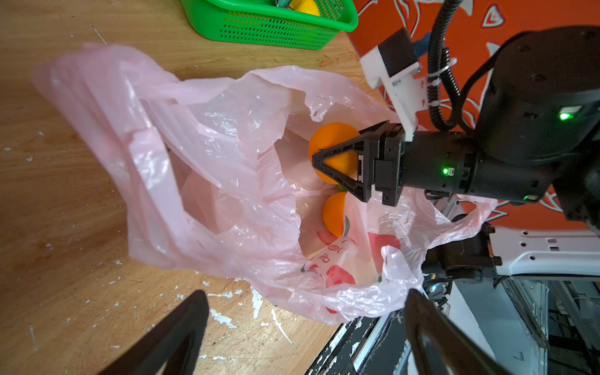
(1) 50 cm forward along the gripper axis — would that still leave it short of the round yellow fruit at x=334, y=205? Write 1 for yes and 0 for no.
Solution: 0
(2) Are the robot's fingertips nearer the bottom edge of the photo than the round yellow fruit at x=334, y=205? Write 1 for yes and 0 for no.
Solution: 1.
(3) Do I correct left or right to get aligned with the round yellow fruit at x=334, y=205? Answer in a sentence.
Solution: Measured against the claw, the round yellow fruit at x=334, y=205 lies right.
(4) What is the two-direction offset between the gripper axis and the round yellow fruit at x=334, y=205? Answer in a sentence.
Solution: To center the round yellow fruit at x=334, y=205 on the tool axis, the gripper moves 5.3 cm right and 10.0 cm down.
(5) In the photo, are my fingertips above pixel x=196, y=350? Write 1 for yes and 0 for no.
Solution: 1.
